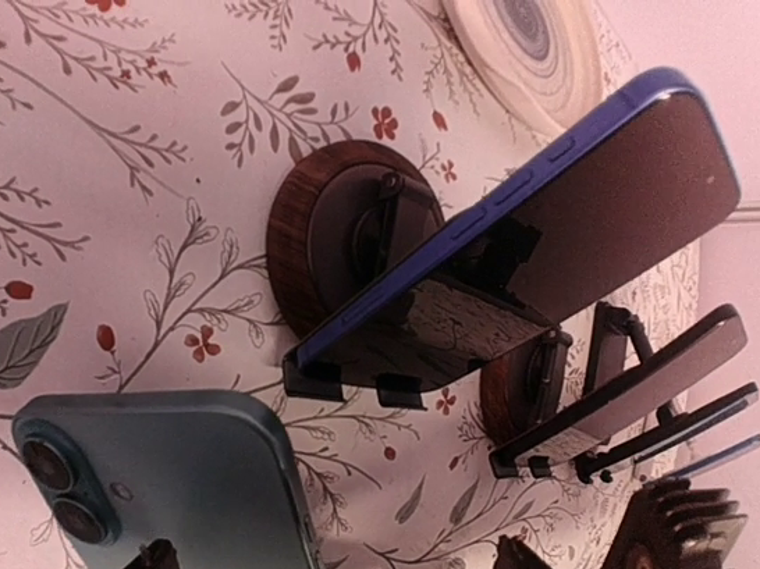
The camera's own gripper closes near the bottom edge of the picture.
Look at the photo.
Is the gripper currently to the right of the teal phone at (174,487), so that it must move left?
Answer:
yep
